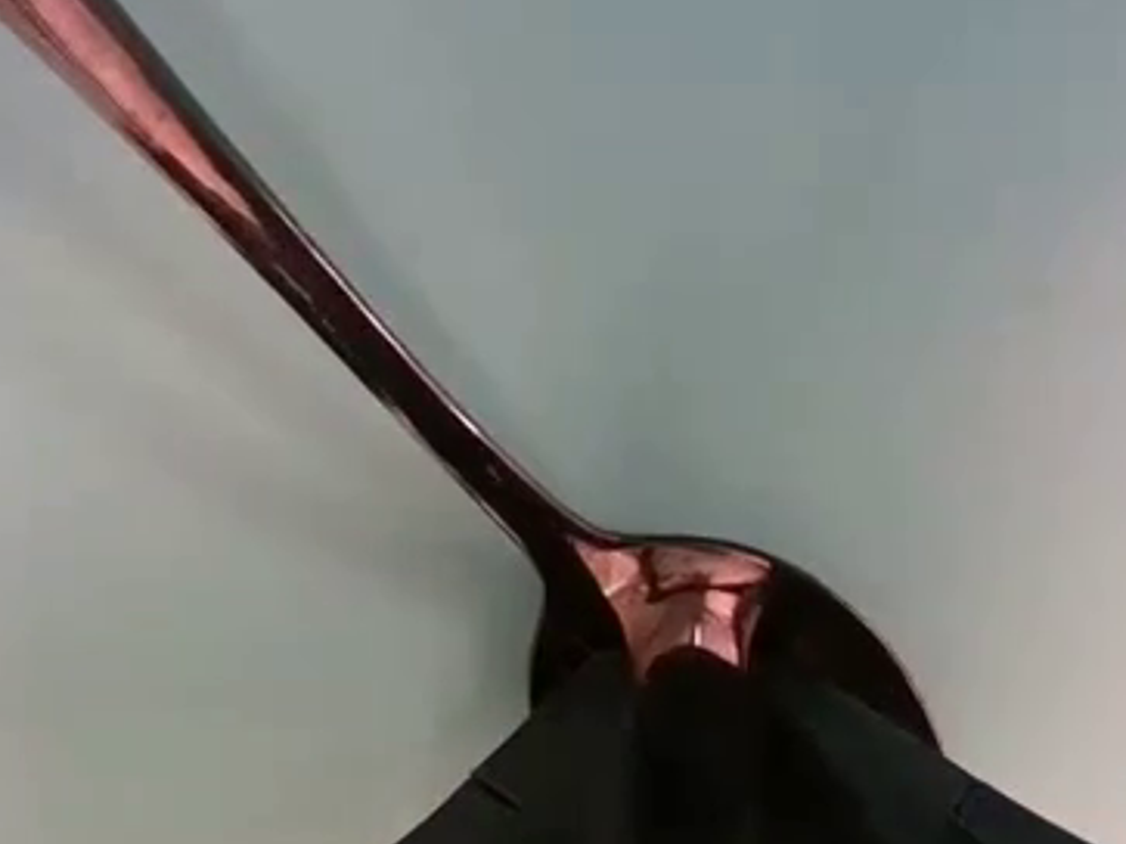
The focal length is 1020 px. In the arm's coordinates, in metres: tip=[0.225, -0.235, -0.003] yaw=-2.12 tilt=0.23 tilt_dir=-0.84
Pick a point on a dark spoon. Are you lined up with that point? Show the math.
Dark spoon: at (652, 619)
Spot straight below the gripper: (715, 710)
Offset right in the picture ≈ -0.006 m
Offset up in the picture ≈ 0.010 m
Picture right, in the arm's axes = (cos(yaw), sin(yaw)) = (cos(-2.12), sin(-2.12)) = (-0.522, -0.853)
Picture up, in the arm's axes = (-sin(yaw), cos(yaw)) = (0.853, -0.522)
Move = offset right × picture right + offset up × picture up = -0.006 × (-0.522, -0.853) + 0.010 × (0.853, -0.522) = (0.012, 0.000) m
Goal = tip + move = (0.225, -0.235) + (0.012, 0.000) = (0.237, -0.235) m
Distance to move = √(0.012² + 0.000²) = 0.012 m
Lined up (within 0.02 m)? 0.012 < 0.02, so yes
